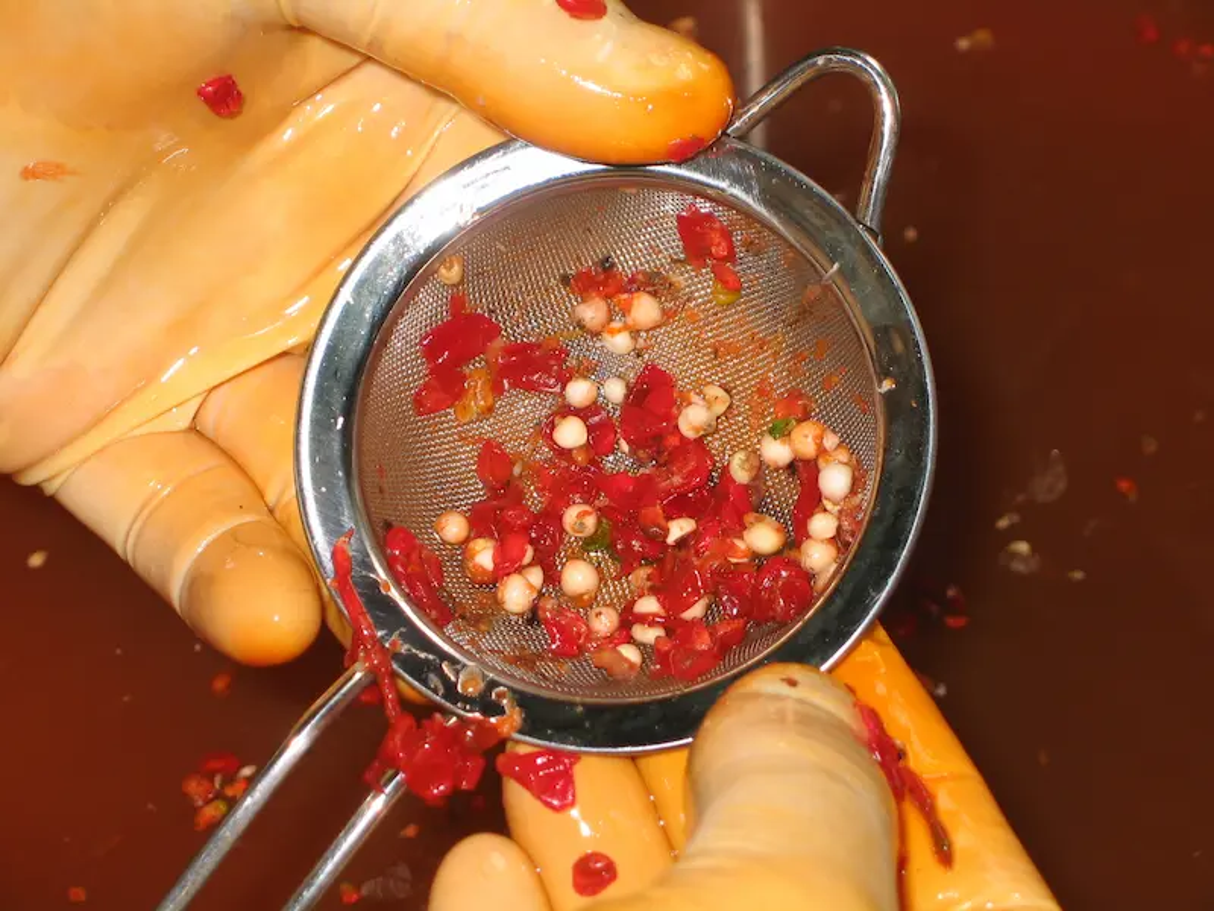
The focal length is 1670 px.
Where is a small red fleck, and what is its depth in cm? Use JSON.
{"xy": [542, 776], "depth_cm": 20.1}
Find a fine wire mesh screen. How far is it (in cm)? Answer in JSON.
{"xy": [686, 348], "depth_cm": 20.9}
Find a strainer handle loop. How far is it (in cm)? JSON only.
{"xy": [880, 117], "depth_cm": 18.4}
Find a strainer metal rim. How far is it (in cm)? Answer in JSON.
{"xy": [428, 242], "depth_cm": 19.4}
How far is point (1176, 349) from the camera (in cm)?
23.7
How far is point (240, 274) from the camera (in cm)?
19.9
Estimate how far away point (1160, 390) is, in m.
0.24
